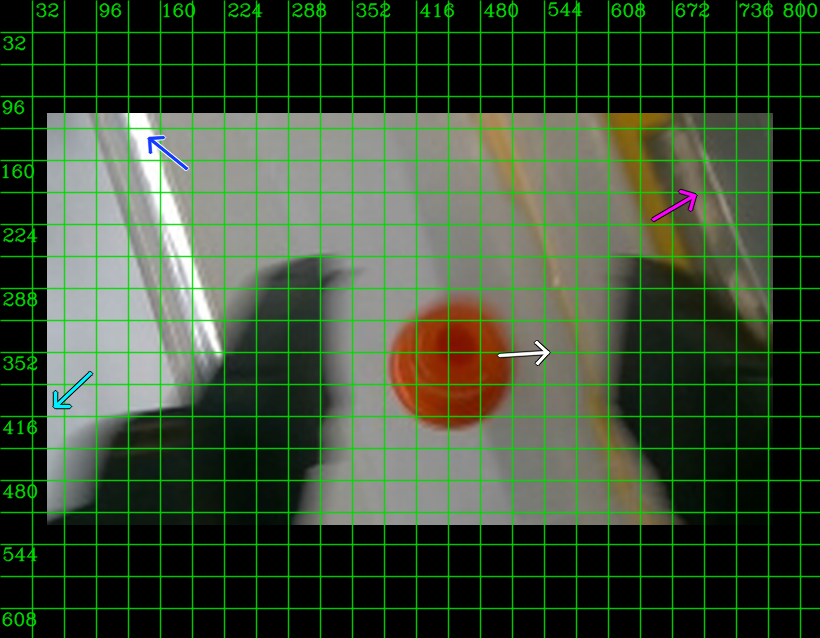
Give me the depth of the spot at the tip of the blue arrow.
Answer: Approximately 124 mm.
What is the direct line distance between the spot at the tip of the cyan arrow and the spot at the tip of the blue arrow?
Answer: Approximately 220 mm.
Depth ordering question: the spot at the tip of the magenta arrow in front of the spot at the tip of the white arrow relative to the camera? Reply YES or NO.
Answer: YES.
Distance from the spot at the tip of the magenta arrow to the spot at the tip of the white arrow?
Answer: Approximately 121 mm.
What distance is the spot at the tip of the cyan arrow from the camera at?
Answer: Approximately 307 mm.
